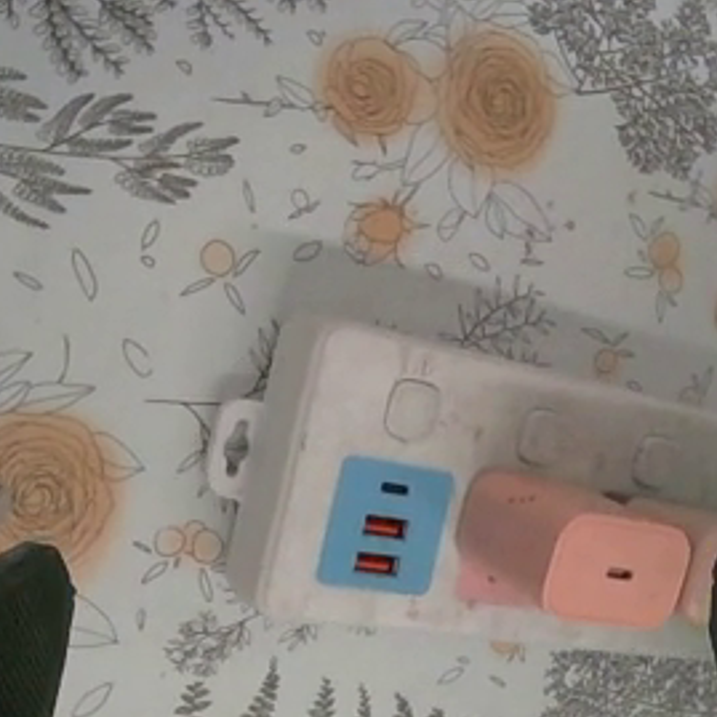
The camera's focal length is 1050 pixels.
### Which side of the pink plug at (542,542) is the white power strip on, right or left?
left

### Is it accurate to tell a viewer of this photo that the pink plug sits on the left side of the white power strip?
no

